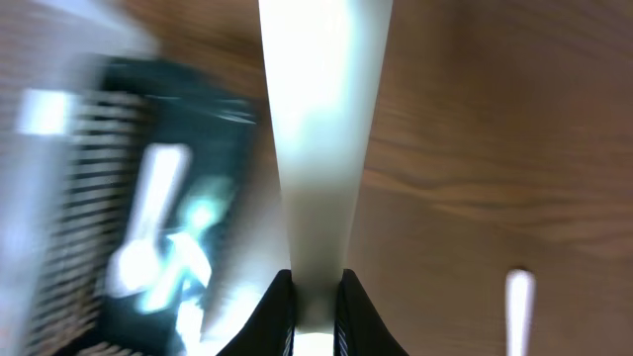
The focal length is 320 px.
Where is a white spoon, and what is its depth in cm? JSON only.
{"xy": [519, 281], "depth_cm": 33.6}
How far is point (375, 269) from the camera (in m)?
0.338
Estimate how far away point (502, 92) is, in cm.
32.1
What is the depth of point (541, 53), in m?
0.317
